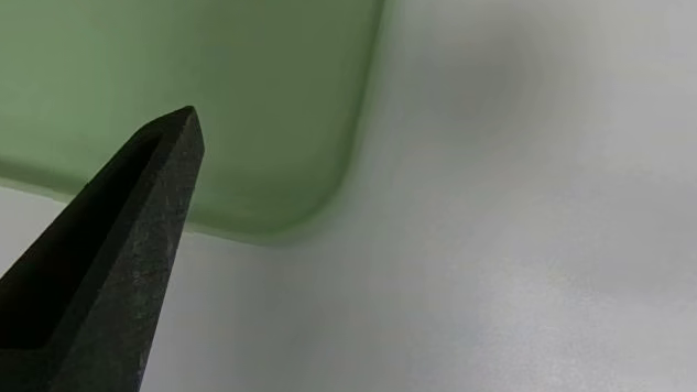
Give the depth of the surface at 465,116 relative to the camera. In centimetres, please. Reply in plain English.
From the lens, the surface at 465,116 is about 24.1 centimetres away.
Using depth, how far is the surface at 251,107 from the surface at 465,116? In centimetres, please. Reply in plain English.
The distance separating the surface at 251,107 and the surface at 465,116 is roughly 7.3 centimetres.
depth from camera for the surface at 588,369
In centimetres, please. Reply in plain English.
From the viewpoint of this photo, the surface at 588,369 is 24.0 centimetres away.
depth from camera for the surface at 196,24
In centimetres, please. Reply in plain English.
Along the camera's viewing axis, the surface at 196,24 is 25.0 centimetres out.
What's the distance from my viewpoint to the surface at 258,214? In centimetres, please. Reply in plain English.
Measured from the camera, the surface at 258,214 is 25.1 centimetres away.
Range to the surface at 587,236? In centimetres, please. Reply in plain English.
The depth of the surface at 587,236 is 23.7 centimetres.
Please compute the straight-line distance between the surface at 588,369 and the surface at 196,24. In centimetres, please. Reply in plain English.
A string stretched from the surface at 588,369 to the surface at 196,24 would measure 17.9 centimetres.
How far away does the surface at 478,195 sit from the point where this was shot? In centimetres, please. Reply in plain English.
Along the camera's viewing axis, the surface at 478,195 is 24.2 centimetres out.
